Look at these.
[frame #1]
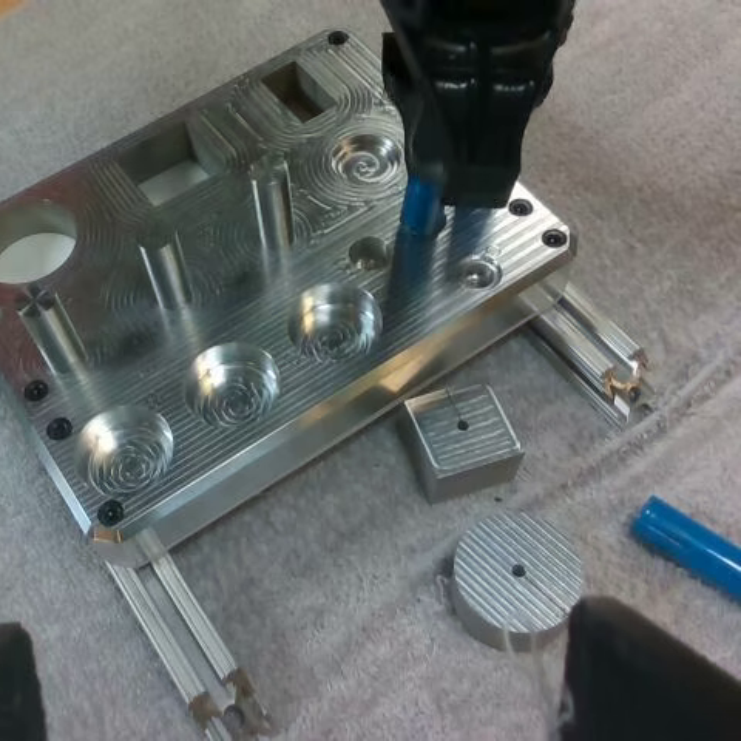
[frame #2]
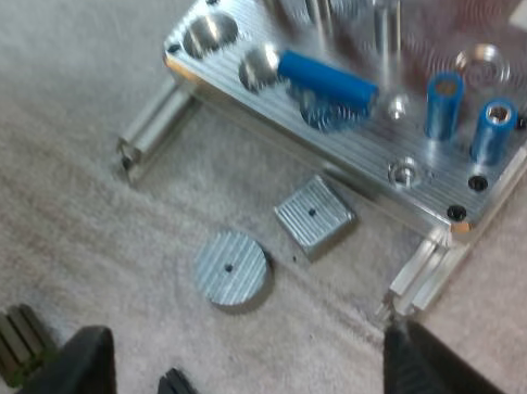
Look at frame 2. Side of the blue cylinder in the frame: right.
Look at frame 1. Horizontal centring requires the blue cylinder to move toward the left.
